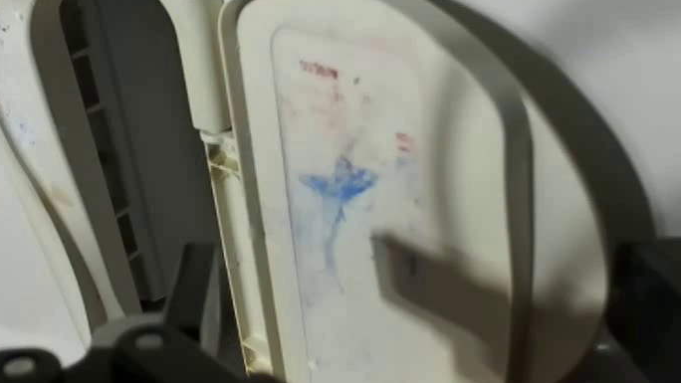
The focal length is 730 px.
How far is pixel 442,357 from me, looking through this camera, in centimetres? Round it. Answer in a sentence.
Seen from the camera, pixel 442,357 lies at a depth of 22 centimetres.
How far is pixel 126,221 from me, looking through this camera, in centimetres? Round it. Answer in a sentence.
Seen from the camera, pixel 126,221 lies at a depth of 33 centimetres.
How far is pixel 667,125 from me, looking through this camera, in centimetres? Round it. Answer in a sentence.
Seen from the camera, pixel 667,125 lies at a depth of 16 centimetres.
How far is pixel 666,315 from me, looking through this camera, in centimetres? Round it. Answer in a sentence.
Seen from the camera, pixel 666,315 lies at a depth of 14 centimetres.
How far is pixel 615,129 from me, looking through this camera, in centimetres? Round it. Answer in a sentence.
Seen from the camera, pixel 615,129 lies at a depth of 17 centimetres.
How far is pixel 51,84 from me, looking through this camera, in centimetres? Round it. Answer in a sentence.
Seen from the camera, pixel 51,84 lies at a depth of 28 centimetres.
